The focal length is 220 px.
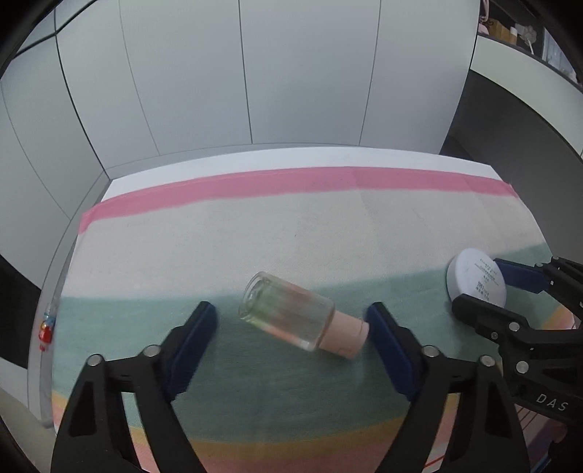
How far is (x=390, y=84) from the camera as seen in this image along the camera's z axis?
633mm

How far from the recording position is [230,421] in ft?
0.277

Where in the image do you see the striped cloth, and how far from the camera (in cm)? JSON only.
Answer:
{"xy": [292, 233], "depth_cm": 15.0}

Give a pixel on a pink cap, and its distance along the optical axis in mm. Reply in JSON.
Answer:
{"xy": [344, 337], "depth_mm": 91}

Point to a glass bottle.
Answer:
(288, 316)

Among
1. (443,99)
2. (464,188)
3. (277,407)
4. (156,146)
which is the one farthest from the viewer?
(156,146)

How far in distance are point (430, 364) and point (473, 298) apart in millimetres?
67

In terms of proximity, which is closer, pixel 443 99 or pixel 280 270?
pixel 280 270

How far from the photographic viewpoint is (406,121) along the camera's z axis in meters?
0.764

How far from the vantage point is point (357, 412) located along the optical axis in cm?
8.7

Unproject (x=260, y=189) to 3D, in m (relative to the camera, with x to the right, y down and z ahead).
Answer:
(-0.024, -0.045, 0.174)

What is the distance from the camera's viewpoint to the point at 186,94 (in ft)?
2.175

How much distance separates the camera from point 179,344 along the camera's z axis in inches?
2.96

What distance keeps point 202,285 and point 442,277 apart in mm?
160

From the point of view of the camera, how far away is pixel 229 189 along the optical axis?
175 mm

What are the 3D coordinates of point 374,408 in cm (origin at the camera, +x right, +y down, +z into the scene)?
(4.3, 8.4, 8.7)

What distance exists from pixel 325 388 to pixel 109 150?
1326mm

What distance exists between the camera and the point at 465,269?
11.4 cm

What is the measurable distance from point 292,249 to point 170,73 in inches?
35.89

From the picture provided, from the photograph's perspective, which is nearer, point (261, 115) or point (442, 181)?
point (442, 181)
